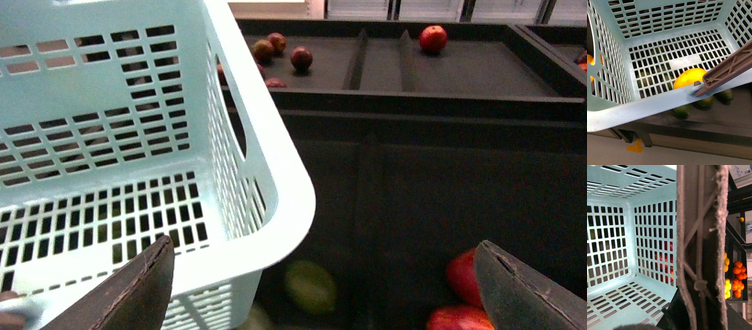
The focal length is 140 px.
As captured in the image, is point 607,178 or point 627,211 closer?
point 607,178

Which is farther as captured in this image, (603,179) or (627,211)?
(627,211)

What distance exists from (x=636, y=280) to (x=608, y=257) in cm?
9.4

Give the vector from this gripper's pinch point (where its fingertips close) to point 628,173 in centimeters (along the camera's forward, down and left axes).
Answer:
(8.5, -12.0, 7.0)

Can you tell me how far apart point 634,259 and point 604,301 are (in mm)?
123

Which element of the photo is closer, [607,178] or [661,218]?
[607,178]

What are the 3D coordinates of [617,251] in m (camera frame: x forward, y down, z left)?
(0.347, 0.009, 0.128)

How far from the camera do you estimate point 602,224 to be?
0.313 metres

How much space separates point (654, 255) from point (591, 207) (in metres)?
0.164

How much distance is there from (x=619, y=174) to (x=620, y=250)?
210 mm

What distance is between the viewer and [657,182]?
9.01 inches

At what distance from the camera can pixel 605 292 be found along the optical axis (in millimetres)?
331

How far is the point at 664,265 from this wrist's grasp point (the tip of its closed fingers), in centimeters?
22.2

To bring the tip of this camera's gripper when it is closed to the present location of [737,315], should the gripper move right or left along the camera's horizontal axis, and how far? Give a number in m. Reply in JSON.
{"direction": "right", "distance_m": 0.034}

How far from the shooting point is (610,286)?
34.8 cm

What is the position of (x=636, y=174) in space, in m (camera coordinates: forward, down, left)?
(0.189, -0.099, 0.045)

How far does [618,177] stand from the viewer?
194 mm

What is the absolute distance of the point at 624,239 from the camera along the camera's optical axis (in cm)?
36.2

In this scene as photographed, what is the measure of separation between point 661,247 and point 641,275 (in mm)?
112

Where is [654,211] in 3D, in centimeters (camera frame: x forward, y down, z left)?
(38.2, -9.8, 4.1)

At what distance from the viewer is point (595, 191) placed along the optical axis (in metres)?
0.259

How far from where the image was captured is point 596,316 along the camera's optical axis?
26.5 centimetres

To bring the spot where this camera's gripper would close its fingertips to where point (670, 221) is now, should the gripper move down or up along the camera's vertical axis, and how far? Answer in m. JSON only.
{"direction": "up", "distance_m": 0.076}

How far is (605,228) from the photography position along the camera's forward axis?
322mm

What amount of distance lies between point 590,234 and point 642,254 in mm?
124
